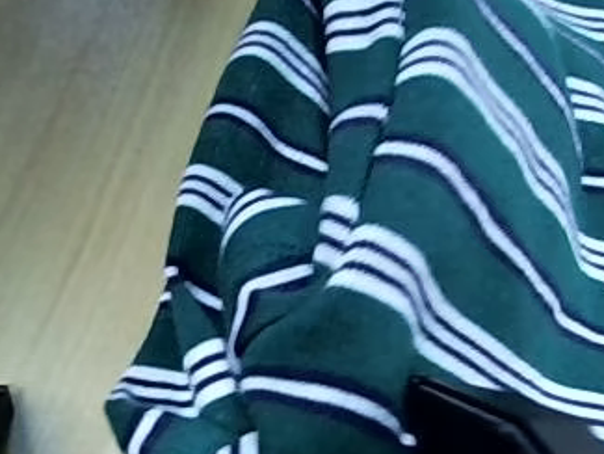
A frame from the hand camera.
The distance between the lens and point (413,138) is 106 millimetres.
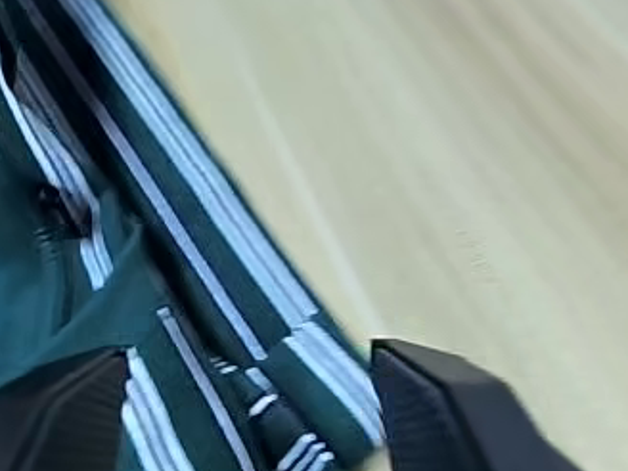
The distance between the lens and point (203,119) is 226 millimetres.
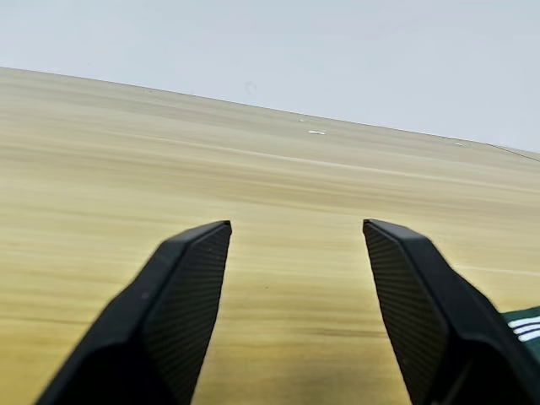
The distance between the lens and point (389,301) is 78 millimetres.
